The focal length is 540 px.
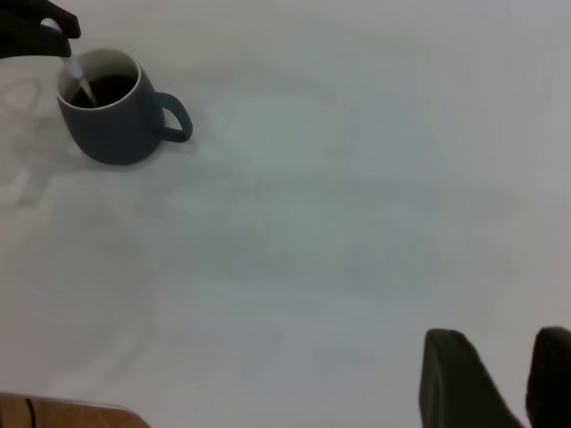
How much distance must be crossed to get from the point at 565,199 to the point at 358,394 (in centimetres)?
29.7

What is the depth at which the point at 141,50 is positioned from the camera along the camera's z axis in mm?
674

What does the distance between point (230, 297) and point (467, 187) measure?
0.271m

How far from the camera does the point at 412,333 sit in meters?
0.492

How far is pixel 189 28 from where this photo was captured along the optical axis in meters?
0.693

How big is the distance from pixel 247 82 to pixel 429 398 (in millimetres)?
574

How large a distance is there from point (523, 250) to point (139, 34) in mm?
514

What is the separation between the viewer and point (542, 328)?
49.2cm

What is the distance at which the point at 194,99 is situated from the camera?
0.634m

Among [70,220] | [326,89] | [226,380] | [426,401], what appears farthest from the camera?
[326,89]

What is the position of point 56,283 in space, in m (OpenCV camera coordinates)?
(-0.214, 0.062, 0.523)

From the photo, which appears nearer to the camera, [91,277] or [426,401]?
[426,401]

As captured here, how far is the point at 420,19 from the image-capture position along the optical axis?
695mm

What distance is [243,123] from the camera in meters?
0.616

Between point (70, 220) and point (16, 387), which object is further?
point (70, 220)

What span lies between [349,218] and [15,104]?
407 millimetres

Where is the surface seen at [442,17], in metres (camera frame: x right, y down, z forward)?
(0.206, -0.256, 0.695)

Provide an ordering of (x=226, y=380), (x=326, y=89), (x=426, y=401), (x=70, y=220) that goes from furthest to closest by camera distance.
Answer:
(x=326, y=89) > (x=70, y=220) > (x=226, y=380) > (x=426, y=401)

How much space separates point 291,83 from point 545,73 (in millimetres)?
300

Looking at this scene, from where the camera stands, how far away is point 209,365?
48.0 centimetres

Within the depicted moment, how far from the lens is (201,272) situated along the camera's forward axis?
52.5 centimetres

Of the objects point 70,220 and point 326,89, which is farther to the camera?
point 326,89

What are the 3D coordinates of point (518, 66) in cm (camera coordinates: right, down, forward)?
(28.3, -18.2, 65.2)
